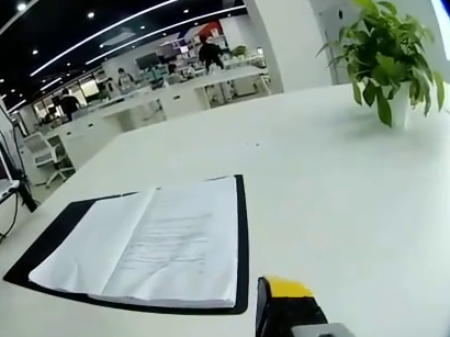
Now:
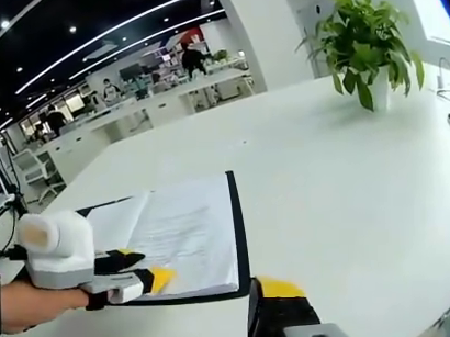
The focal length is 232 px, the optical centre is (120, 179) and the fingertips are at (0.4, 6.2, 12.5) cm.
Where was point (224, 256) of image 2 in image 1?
[224, 268]
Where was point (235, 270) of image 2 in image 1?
[233, 284]
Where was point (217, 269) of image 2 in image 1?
[216, 281]
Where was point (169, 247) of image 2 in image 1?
[169, 250]
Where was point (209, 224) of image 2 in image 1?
[211, 231]
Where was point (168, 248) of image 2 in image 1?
[168, 251]
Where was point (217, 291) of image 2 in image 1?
[213, 305]
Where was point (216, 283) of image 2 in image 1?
[213, 296]
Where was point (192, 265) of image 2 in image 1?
[190, 272]
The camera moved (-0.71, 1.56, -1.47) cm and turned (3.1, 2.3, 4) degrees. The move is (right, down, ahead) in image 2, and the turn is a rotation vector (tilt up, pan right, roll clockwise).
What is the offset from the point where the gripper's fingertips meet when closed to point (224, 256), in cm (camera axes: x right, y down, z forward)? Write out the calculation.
Same point in image 1: (224, 268)
Lens distortion: too large to triangulate
Estimated depth ≈ 27.1 cm
Right of the camera ≈ 13.6 cm
Down from the camera ≈ 10.1 cm
From the fingertips = (right, down, depth) - fingertips = (13.6, 10.1, 27.1) - (0.4, 6.2, 12.5) = (13.2, 3.9, 14.6) cm
Between the fingers? no
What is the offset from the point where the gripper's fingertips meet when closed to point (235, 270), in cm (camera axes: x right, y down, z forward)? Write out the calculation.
Same point in image 1: (233, 284)
Lens distortion: too large to triangulate
Estimated depth ≈ 24.3 cm
Right of the camera ≈ 14.0 cm
Down from the camera ≈ 11.1 cm
From the fingertips = (right, down, depth) - fingertips = (14.0, 11.1, 24.3) - (0.4, 6.2, 12.5) = (13.6, 4.9, 11.8) cm
Between the fingers? no
